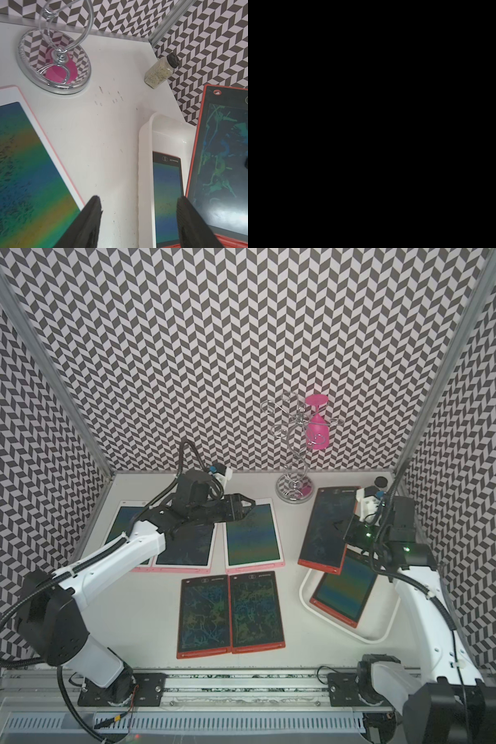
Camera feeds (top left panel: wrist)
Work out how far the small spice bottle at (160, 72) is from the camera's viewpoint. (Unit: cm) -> ~48.2 cm.
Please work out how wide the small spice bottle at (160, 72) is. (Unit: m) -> ~0.061 m.
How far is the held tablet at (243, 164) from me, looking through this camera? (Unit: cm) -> ~21.6 cm.
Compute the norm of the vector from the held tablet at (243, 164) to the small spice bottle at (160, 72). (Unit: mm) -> ~337 mm.
